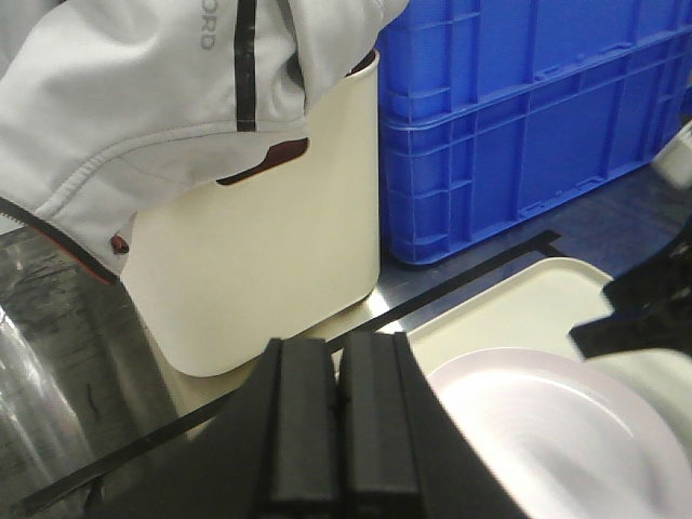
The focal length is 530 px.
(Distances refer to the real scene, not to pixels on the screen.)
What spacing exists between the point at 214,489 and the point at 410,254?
0.500 m

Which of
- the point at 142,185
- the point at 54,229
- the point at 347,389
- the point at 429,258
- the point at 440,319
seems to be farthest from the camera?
the point at 429,258

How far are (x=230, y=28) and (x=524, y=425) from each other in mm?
339

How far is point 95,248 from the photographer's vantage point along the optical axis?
0.277 m

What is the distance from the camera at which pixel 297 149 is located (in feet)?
1.307

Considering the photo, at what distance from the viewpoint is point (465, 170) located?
0.528 meters

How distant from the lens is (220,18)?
9.81 inches

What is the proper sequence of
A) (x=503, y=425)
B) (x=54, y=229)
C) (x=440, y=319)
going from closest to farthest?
(x=54, y=229)
(x=503, y=425)
(x=440, y=319)

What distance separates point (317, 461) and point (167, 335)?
0.395 meters

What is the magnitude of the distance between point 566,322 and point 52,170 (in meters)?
0.422

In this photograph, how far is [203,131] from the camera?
10.66 inches

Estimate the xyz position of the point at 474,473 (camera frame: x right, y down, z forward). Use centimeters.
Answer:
(1.8, 3.2, 7.2)

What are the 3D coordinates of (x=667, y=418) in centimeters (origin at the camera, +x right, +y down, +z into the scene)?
(24.3, 13.4, 39.5)

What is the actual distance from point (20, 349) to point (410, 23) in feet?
1.617

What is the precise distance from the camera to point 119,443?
1.450ft

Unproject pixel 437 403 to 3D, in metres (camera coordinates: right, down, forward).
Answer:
(0.017, 0.028, 0.089)

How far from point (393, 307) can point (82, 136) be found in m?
0.346

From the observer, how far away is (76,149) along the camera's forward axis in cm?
25.1

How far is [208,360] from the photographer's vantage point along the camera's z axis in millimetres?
463

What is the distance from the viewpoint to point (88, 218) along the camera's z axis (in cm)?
26.5

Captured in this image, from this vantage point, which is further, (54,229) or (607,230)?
(607,230)

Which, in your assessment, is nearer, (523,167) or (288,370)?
(288,370)

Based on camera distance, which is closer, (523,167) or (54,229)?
(54,229)
